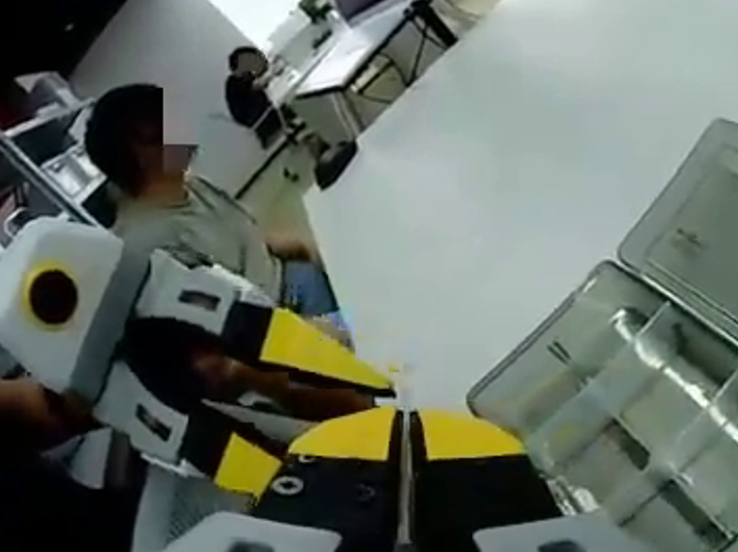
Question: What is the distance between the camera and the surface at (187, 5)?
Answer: around 356.4 cm

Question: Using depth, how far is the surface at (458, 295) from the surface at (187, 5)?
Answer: around 461.0 cm

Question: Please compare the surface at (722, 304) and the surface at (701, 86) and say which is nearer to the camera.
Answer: the surface at (722, 304)

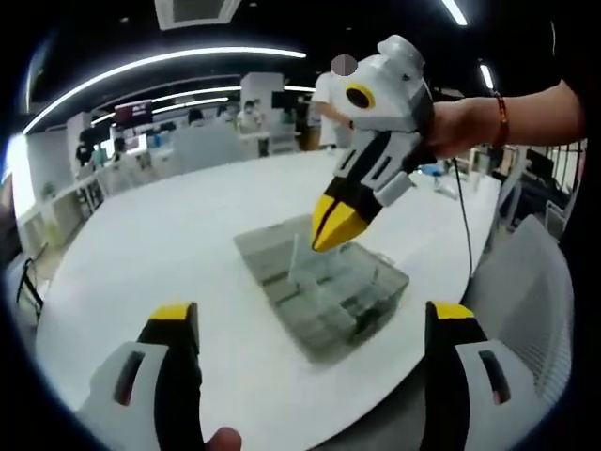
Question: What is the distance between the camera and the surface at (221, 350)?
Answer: around 18.7 cm

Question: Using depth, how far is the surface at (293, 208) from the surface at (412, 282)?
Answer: around 35.2 cm

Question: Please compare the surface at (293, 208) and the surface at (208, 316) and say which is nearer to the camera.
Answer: the surface at (208, 316)

